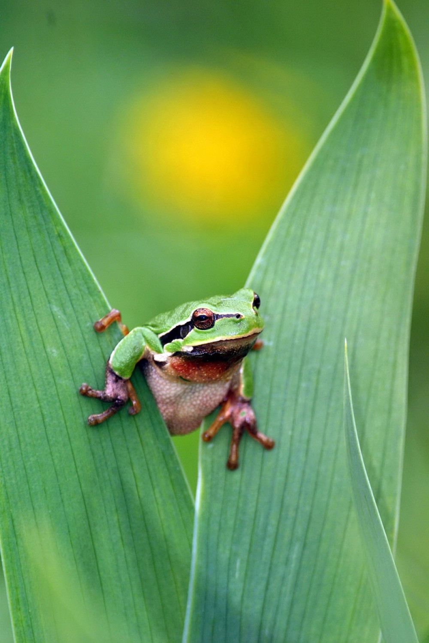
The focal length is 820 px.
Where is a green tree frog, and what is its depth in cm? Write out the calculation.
Pixel: (189, 367)
Edges: (81, 386), (260, 344)
Apparent size = sqrt((260 - 81)^2 + (386 - 344)^2) = 184 px
Real size ≈ 2.6 cm
Depth = focal length * real size / apparent size = 820 * 2.6 / 184 = 11.6 cm
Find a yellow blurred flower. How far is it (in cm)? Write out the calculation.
Pixel: (209, 149)
Edges: (125, 122), (295, 176)
Apparent size = sqrt((295 - 125)^2 + (176 - 122)^2) = 178 px
Real size ≈ 4.1 cm
Depth = focal length * real size / apparent size = 820 * 4.1 / 178 = 18.9 cm
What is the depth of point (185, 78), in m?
0.190
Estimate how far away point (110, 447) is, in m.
0.104
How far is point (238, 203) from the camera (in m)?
0.186
